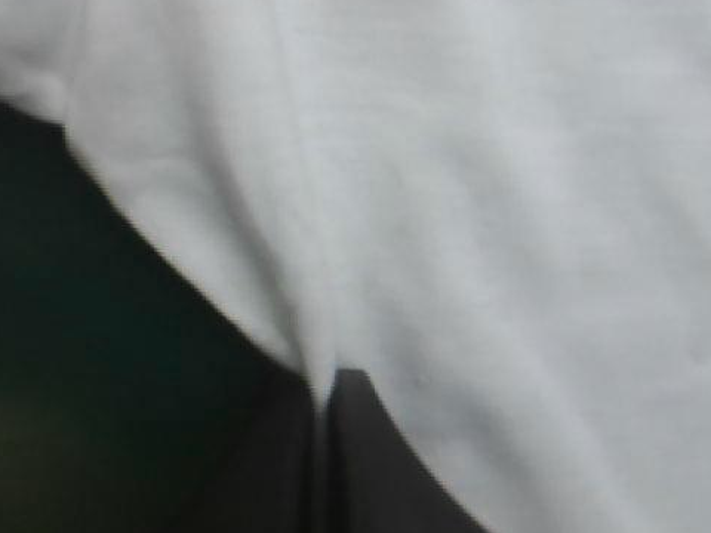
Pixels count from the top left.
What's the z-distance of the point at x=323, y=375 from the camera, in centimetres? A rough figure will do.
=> 11
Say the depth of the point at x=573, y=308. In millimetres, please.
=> 139
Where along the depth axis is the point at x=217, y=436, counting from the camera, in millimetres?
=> 121
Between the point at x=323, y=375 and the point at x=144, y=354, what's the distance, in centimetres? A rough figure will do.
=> 3
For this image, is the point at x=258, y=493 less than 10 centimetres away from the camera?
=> Yes.
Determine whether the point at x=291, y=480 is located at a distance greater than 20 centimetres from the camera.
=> No.
